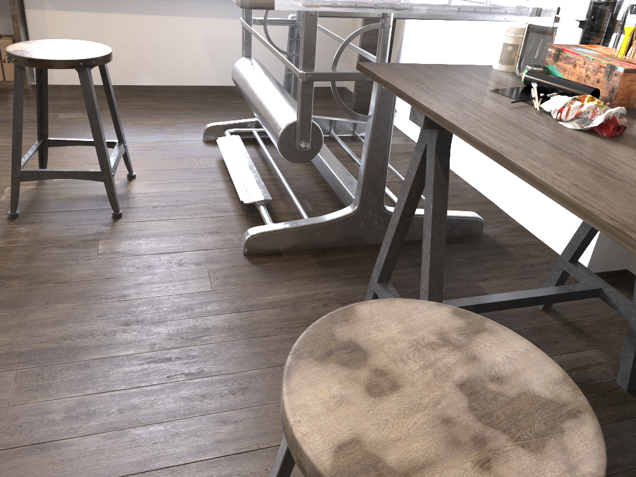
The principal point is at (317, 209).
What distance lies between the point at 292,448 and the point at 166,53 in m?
3.16

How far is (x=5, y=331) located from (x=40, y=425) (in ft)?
1.11

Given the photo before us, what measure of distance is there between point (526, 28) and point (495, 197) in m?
1.11

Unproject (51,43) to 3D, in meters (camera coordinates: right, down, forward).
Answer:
(-0.88, -0.55, 1.81)

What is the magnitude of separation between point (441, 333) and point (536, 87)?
0.67m

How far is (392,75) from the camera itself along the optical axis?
3.83ft

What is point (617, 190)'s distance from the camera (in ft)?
2.26

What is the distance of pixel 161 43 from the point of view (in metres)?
3.27

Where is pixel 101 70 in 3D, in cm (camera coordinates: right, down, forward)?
(-75, -48, 191)

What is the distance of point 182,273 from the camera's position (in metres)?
1.60

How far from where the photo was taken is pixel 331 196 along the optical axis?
2163mm

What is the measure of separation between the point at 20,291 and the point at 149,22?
85.9 inches

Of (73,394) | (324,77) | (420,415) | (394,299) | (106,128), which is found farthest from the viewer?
(106,128)

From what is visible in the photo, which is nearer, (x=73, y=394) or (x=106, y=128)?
(x=73, y=394)

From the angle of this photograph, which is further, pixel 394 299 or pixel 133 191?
pixel 133 191

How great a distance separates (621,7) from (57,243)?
1636mm

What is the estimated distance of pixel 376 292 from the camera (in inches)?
51.6

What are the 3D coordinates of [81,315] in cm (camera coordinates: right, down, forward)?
(-60, 27, 140)

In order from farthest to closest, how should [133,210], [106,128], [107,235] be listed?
[106,128] → [133,210] → [107,235]

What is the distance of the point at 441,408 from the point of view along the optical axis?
0.53 meters

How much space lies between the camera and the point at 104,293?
1488mm

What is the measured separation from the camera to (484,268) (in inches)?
69.8

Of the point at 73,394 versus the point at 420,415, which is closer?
the point at 420,415
